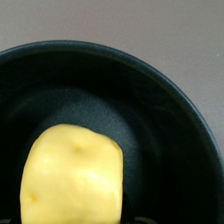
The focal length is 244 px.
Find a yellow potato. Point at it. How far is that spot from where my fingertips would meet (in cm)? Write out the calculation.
Where the fingertips would meet: pixel (76, 205), depth ≈ 16.4 cm
Yellow potato: pixel (72, 194), depth ≈ 11.5 cm
Ahead = object depth − fingertip depth = 11.5 − 16.4 = -4.9 cm
Right of the fingertips ≈ 0.1 cm
Down from the fingertips ≈ -2.3 cm
Distance = √(ahead² + right² + down²) = √((-4.9)² + 0.1² + (-2.3)²) = 5.4 cm
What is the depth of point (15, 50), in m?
0.124
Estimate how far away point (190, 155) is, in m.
0.150
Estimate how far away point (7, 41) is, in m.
0.215
